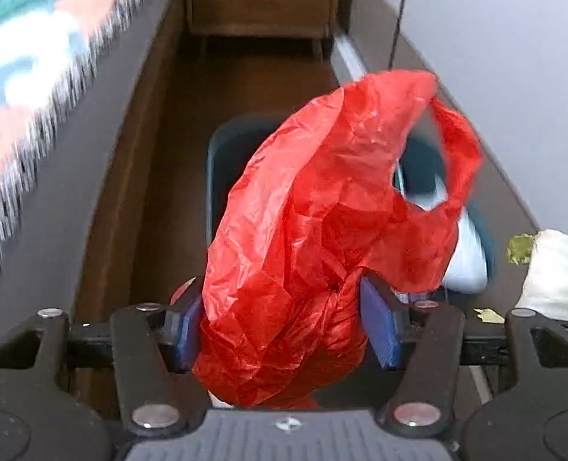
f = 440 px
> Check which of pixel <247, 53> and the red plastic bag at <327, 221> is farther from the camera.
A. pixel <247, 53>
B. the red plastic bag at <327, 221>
A
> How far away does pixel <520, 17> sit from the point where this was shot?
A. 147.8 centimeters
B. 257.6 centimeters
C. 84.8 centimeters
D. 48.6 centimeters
D
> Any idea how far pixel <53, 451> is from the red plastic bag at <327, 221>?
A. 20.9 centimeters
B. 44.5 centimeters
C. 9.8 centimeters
C
